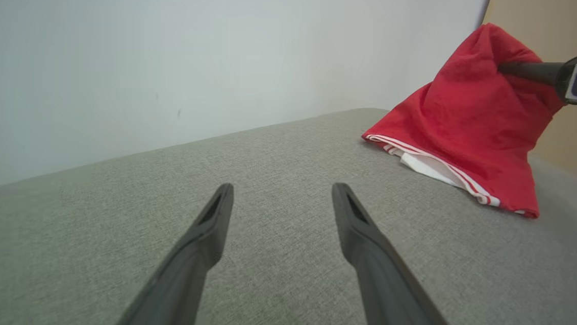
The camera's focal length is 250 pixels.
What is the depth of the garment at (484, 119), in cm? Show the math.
Actual size ≈ 18.0 cm
Opposite edges: (446, 183), (528, 48)
Size in pixels = √((528 - 446)² + (183 - 48)²) = 158 px
Distance from the camera = focal length · actual size / size in pixels = 250 · 18.0 / 158 = 28.5 cm
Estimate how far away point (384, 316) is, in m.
0.060
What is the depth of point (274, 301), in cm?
13.8
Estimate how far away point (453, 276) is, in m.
0.165
